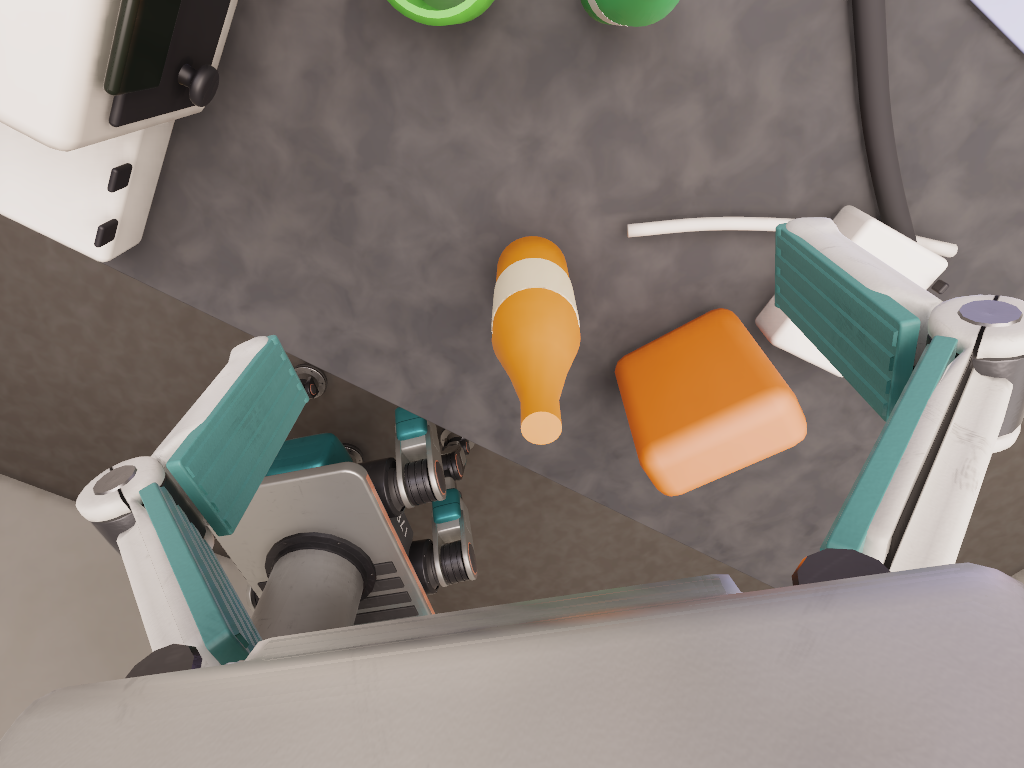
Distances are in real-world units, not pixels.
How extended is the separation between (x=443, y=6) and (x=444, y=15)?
9.3cm

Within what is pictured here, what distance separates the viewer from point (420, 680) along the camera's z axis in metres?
0.051

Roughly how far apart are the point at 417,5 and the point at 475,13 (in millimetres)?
37

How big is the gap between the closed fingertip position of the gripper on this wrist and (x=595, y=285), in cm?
40.1

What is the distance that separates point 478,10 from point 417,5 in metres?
0.039

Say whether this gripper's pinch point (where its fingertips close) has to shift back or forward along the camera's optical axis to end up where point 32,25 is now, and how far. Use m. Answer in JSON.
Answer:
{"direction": "forward", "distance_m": 0.121}

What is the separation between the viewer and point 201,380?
1.494 m

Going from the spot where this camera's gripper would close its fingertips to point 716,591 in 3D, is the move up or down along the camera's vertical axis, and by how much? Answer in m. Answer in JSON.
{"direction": "down", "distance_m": 0.040}

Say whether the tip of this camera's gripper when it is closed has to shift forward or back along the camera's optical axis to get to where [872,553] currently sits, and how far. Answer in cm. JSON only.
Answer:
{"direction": "back", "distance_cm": 9.9}

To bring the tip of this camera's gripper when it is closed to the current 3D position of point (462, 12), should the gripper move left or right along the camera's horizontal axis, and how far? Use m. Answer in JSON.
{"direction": "left", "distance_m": 0.033}

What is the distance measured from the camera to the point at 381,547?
102.0cm

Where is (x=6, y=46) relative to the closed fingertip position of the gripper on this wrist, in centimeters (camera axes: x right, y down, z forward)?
(-26.2, -15.4, 12.6)

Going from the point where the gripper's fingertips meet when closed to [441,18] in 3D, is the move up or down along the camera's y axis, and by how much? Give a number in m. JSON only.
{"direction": "up", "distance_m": 0.206}

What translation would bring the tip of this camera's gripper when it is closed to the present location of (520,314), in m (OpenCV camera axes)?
(0.003, -0.029, 0.235)

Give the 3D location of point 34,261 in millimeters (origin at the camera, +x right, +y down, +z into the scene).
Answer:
(-1091, -280, 1325)

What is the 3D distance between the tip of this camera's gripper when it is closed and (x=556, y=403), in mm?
180

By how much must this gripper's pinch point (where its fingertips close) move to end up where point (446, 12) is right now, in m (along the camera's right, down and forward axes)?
(-0.043, -0.209, 0.185)

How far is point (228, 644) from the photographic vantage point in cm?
8.4

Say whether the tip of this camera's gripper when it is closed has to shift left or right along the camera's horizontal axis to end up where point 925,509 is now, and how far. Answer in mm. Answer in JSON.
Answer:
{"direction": "right", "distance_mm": 54}

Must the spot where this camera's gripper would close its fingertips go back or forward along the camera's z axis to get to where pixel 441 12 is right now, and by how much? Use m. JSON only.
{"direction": "forward", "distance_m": 0.185}
